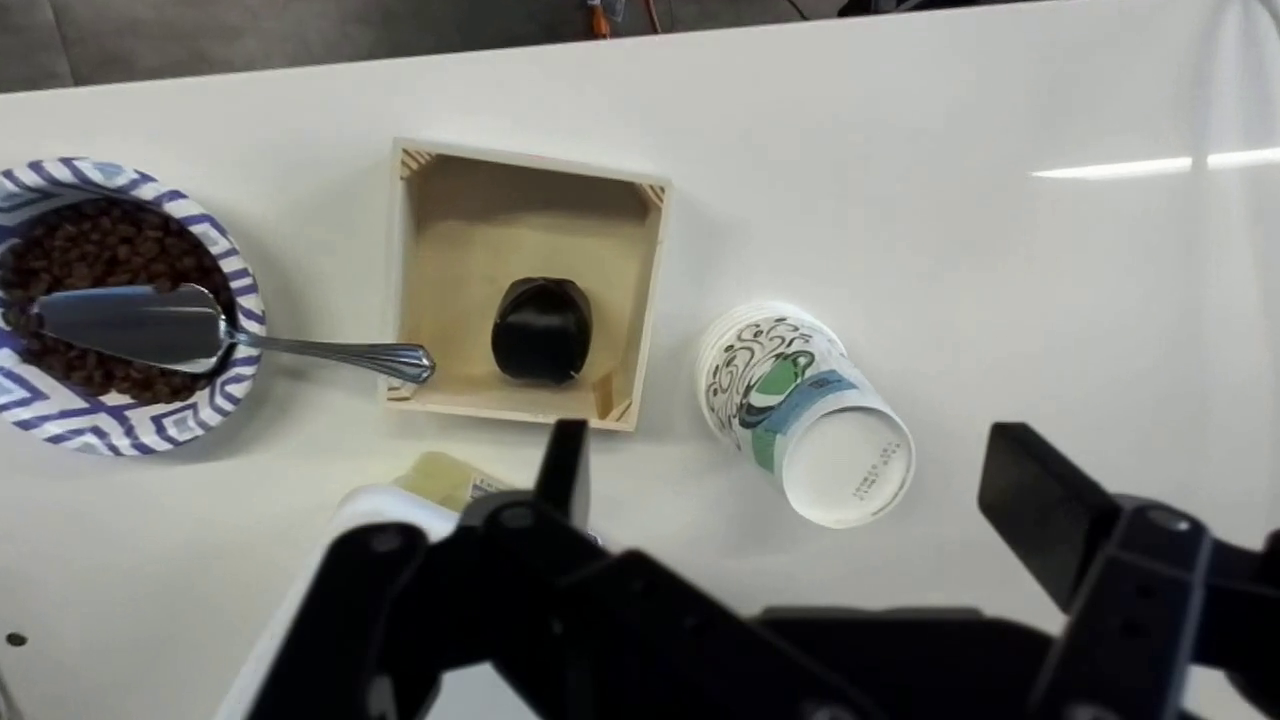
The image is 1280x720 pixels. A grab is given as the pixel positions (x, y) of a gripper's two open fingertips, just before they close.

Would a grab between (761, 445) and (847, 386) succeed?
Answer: No

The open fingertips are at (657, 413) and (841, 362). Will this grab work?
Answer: No

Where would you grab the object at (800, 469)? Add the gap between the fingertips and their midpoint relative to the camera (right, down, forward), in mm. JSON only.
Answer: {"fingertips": [[743, 485], [882, 369]], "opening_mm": 84, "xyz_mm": [77, 30, 341]}

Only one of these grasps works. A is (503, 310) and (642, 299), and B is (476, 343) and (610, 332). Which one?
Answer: B

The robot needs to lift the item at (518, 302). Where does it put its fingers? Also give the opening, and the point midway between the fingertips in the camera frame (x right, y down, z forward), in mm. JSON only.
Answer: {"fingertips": [[477, 323], [607, 323]], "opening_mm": 72, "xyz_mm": [-57, -22, 408]}

